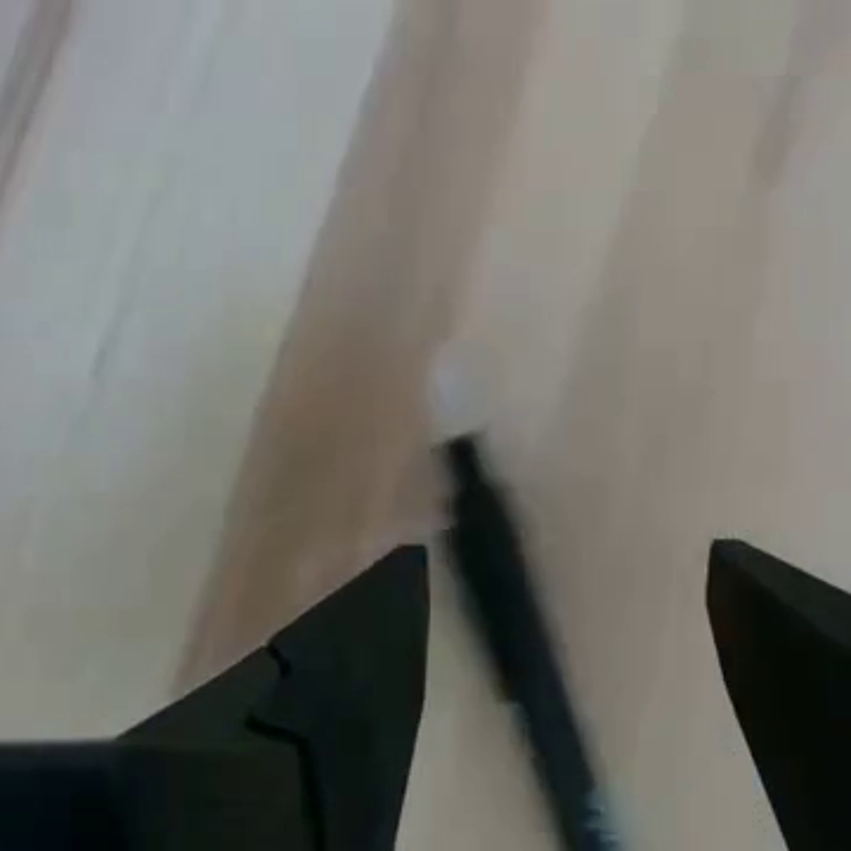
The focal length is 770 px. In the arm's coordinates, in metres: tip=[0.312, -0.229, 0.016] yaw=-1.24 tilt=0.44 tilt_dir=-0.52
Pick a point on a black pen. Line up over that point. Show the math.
Black pen: pixel (499, 594)
Going straight down, the gripper lands at: (518, 543)
Offset right in the image ≈ -0.003 m
Offset up in the image ≈ -0.009 m
Image right, in the arm's axes = (cos(yaw), sin(yaw)) = (cos(-1.24), sin(-1.24)) = (0.325, -0.946)
Image up, in the arm's axes = (-sin(yaw), cos(yaw)) = (0.946, 0.325)
Move = offset right × image right + offset up × image up = -0.003 × (0.325, -0.946) + (-0.009) × (0.946, 0.325) = (-0.009, 0.000) m
Goal = tip + move = (0.312, -0.229) + (-0.009, 0.000) = (0.303, -0.229) m
Length of the move = √((-0.009)² + 0.000²) = 0.009 m
Lined up to begin with (within 0.02 m)? 0.009 < 0.02, so yes
